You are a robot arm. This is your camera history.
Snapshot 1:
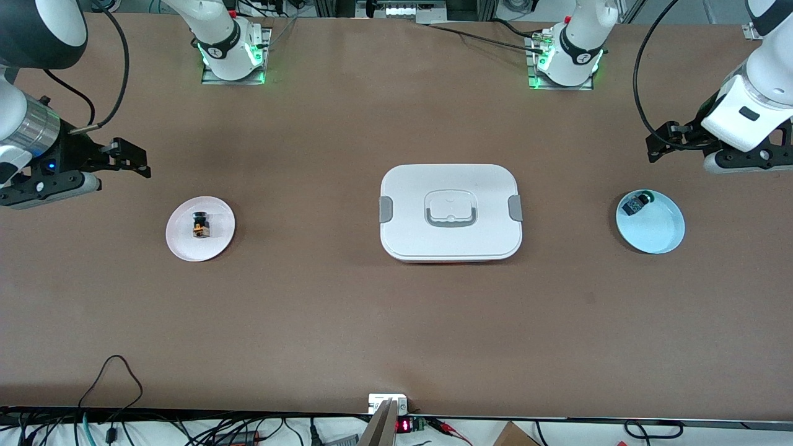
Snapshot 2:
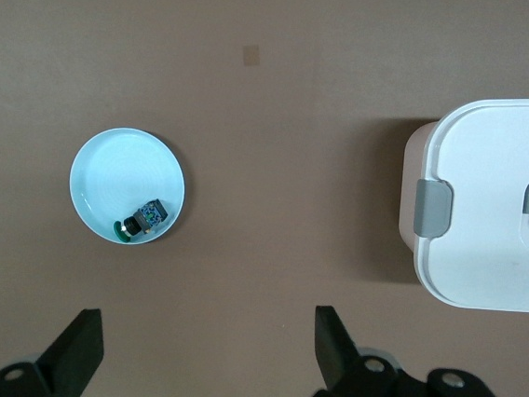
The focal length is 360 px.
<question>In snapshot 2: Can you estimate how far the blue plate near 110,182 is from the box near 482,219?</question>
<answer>~51 centimeters.</answer>
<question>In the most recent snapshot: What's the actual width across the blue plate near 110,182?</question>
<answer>~18 centimeters.</answer>
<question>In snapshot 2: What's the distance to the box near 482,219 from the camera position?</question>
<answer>~39 centimeters.</answer>
